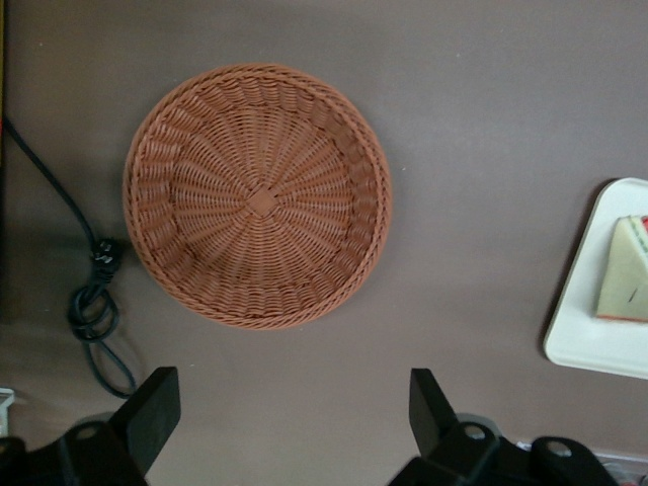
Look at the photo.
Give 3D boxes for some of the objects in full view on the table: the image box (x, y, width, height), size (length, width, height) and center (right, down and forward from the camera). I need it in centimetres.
- brown wicker basket: [124, 64, 267, 265], [28.2, 27.9, 6.0], [-7.2, -4.6, 45.8] cm

